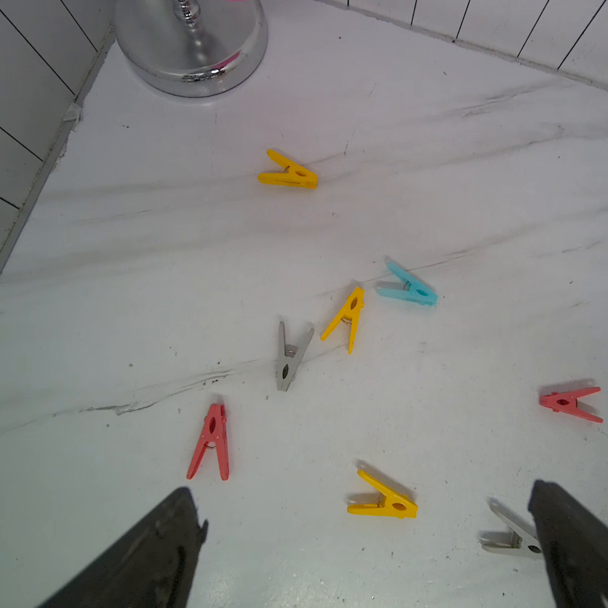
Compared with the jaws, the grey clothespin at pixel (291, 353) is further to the left in the image.
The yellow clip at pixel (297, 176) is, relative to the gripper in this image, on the left.
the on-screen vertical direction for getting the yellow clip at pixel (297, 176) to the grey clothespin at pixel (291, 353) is down
